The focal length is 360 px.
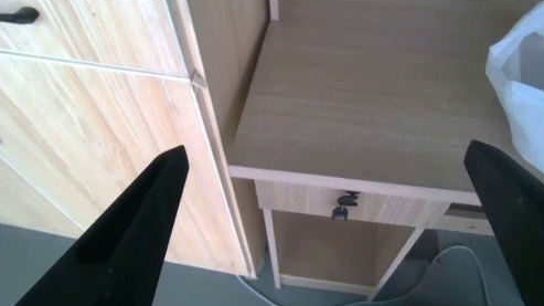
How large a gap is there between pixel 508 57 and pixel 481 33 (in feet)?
0.450

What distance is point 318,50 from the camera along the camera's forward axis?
2.039ft

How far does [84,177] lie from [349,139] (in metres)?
0.510

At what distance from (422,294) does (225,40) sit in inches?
36.75

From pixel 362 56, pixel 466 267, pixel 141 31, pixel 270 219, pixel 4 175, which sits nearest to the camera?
pixel 141 31

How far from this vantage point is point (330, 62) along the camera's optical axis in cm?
60.4

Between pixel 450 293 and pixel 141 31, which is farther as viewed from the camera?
pixel 450 293

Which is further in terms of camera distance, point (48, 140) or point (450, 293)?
point (450, 293)

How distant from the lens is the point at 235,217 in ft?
2.386

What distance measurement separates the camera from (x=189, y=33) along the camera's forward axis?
40.0cm

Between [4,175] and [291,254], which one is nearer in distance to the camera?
[4,175]

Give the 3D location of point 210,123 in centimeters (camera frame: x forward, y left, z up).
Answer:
(51.2, 8.6, 4.0)

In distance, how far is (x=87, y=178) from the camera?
28.02 inches

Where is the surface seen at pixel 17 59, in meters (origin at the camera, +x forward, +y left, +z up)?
(0.471, 0.314, 0.115)

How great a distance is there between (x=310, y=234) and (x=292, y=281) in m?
0.137

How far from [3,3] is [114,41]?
115 mm

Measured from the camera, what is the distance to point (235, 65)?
54.8 cm

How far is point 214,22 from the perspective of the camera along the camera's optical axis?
0.448 m

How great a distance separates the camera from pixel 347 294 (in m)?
1.054

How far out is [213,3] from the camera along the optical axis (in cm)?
43.6

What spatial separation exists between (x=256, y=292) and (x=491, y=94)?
819 mm

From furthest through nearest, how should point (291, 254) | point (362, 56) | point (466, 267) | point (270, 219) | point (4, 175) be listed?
point (466, 267)
point (291, 254)
point (4, 175)
point (270, 219)
point (362, 56)

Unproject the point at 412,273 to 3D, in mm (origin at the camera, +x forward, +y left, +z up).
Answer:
(1080, -423, -366)
